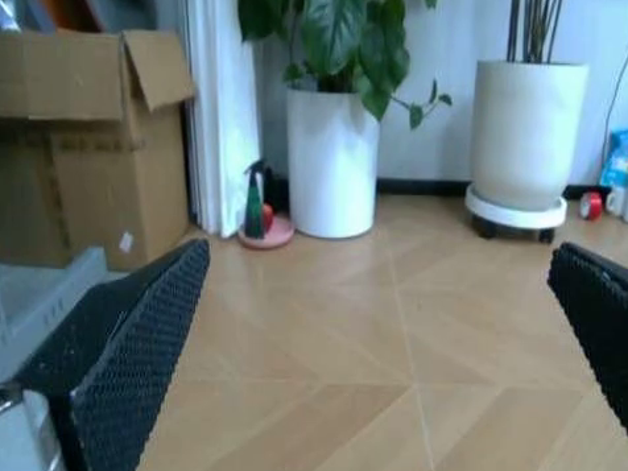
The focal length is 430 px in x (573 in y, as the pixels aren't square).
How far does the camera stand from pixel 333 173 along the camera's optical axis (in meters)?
1.57

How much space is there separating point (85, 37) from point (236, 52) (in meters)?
0.48

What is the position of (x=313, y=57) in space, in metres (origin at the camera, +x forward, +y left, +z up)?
(1.325, -0.003, 0.411)

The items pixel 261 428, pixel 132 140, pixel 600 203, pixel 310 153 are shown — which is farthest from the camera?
pixel 600 203

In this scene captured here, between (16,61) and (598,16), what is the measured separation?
2228mm

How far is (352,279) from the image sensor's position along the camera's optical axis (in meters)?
1.38

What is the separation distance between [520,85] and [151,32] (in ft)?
4.07

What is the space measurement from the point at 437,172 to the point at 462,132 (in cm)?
18.4

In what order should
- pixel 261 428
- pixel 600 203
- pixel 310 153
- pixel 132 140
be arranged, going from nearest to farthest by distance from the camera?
pixel 261 428 < pixel 132 140 < pixel 310 153 < pixel 600 203

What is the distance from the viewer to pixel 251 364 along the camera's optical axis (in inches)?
40.20

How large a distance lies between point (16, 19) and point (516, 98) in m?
1.73

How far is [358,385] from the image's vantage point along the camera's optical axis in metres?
0.95

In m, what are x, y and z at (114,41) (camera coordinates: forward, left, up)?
(1.216, 0.545, 0.399)

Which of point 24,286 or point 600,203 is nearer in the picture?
point 24,286

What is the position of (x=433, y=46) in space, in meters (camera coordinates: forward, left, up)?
(1.940, -0.557, 0.653)

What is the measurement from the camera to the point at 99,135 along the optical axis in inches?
50.84

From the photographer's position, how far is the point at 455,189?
6.855 feet

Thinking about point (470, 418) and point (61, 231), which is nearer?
point (470, 418)

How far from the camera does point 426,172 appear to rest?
208.5 cm

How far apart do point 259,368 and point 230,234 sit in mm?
706

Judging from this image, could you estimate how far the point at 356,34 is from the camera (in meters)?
1.32

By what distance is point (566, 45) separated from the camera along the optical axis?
188.5 centimetres
